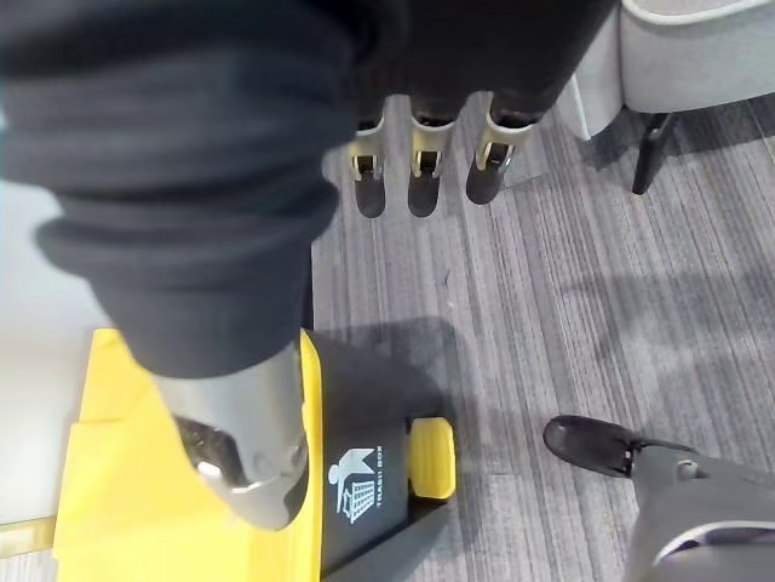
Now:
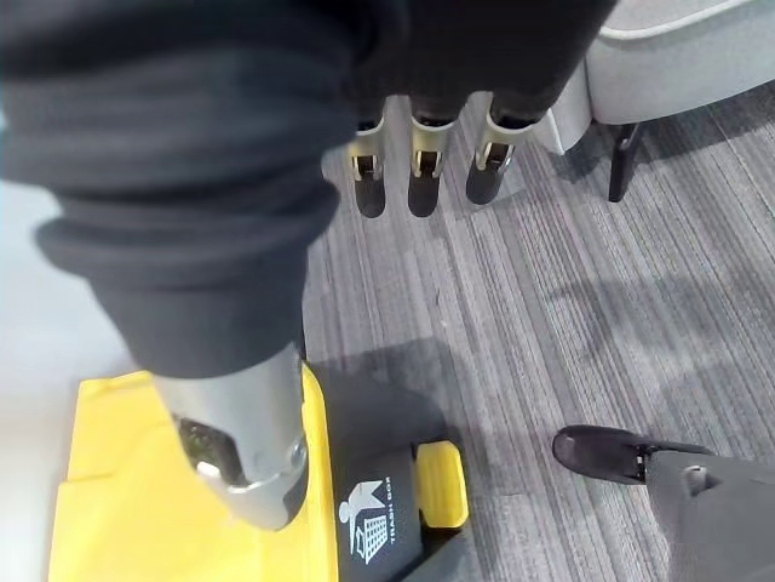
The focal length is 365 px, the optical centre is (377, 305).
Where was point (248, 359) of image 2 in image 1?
on the gripper
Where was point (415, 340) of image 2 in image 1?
[421, 317]
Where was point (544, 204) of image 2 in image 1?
[565, 190]
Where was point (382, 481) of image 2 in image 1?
[373, 450]
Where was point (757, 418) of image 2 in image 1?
[752, 426]
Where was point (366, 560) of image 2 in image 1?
[351, 520]
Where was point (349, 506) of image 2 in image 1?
[339, 469]
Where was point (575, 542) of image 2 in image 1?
[555, 525]
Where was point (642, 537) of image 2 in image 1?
[621, 528]
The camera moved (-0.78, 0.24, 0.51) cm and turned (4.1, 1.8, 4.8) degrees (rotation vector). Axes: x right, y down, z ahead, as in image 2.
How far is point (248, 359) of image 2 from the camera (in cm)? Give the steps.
Same point in image 1: it moves with the camera, so can't triangulate
Estimated depth: about 6.6 cm
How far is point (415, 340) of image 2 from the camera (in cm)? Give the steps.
Same point in image 1: (421, 317)
Lens distortion: small
Corrected for the turn = (421, 317) rotated by (-4.1, -1.8, -4.8) degrees = (412, 340)
Shift in x = 412 - 415 = -3 px, too small to triangulate
Estimated depth: about 72.5 cm
